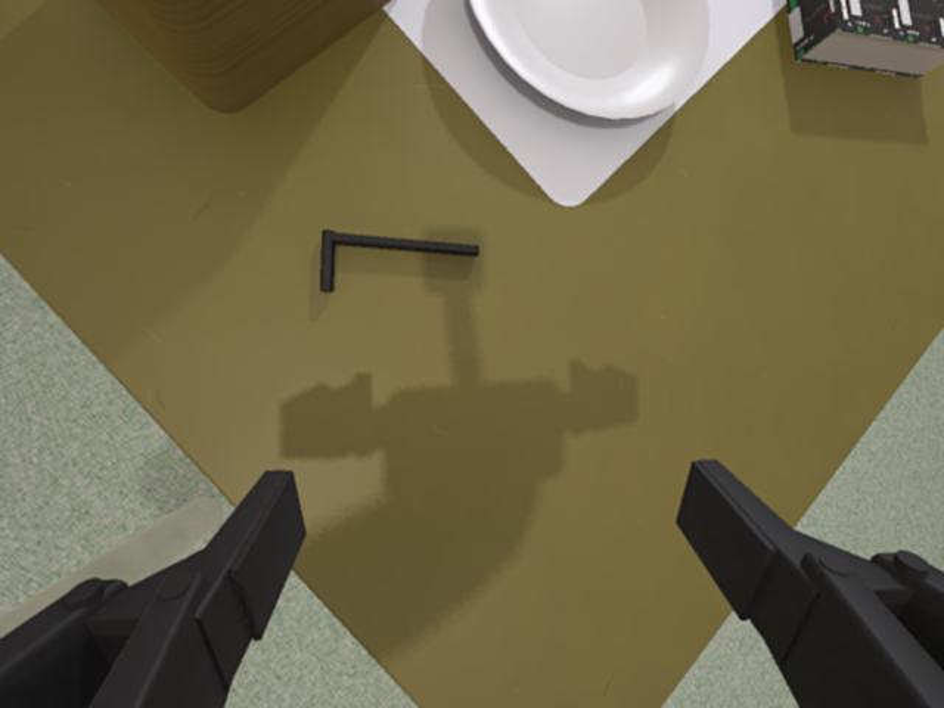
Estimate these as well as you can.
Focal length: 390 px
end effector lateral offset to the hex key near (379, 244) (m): left: 0.05
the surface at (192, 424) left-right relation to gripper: left
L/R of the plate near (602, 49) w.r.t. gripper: right
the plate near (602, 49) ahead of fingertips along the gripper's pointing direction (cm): 23
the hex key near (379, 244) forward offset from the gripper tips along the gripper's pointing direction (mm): 134
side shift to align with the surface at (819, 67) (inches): right: 11
